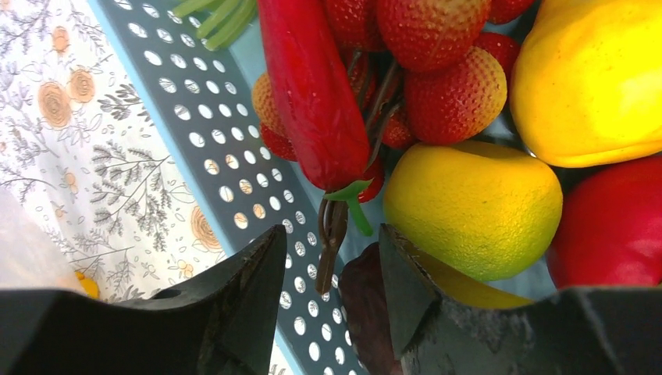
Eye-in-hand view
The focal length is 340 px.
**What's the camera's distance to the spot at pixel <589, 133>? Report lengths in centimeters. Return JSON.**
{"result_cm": 11.2}

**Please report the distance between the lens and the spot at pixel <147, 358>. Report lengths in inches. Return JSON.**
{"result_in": 1.8}

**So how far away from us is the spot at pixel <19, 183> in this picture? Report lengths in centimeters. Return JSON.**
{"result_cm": 33.2}

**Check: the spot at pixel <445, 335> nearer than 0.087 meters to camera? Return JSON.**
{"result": true}

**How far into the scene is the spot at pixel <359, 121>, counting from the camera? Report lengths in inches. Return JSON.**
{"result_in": 4.7}

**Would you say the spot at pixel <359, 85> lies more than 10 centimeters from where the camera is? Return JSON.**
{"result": true}

